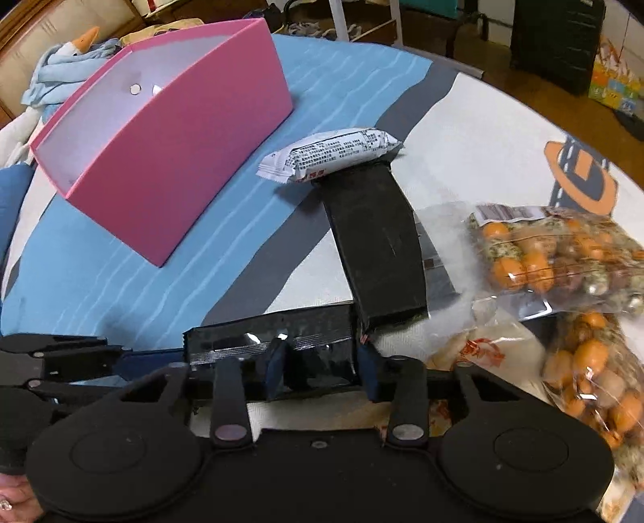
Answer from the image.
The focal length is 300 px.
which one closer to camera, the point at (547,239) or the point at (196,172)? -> the point at (547,239)
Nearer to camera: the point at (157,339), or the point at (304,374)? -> the point at (304,374)
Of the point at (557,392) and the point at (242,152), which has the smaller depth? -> the point at (557,392)
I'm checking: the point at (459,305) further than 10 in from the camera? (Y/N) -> N
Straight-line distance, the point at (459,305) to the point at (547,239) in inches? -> 2.4 in
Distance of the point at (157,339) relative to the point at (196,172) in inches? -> 5.3 in
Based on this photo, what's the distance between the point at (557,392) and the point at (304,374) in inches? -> 4.7 in
